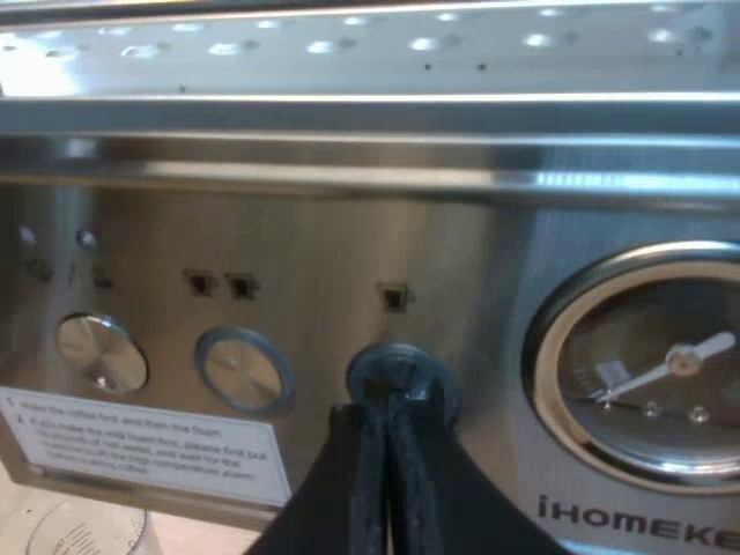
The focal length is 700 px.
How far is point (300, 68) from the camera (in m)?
0.10
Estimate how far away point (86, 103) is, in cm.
10.5
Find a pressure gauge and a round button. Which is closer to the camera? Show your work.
Pressure gauge: pixel (633, 353), depth ≈ 10.7 cm
Round button: pixel (96, 347), depth ≈ 13.7 cm
Depths: 10.7 < 13.7
Answer: pressure gauge
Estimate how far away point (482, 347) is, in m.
0.11
